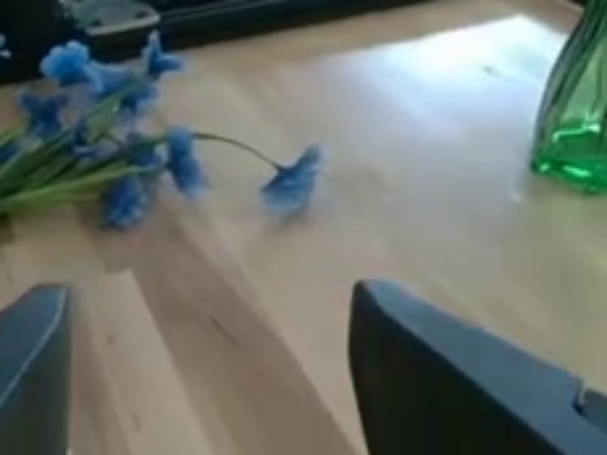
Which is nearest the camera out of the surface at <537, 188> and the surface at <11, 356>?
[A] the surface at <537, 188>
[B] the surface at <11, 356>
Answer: B
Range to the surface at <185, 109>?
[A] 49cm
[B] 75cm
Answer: A
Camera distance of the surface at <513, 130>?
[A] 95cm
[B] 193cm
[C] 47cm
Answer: C
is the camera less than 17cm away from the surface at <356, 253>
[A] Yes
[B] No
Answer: B
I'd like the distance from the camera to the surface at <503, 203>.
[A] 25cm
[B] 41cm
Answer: B
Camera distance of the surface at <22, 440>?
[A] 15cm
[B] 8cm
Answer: B
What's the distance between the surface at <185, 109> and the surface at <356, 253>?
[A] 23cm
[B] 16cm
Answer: B
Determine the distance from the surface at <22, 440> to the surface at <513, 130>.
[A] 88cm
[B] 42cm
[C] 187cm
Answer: B
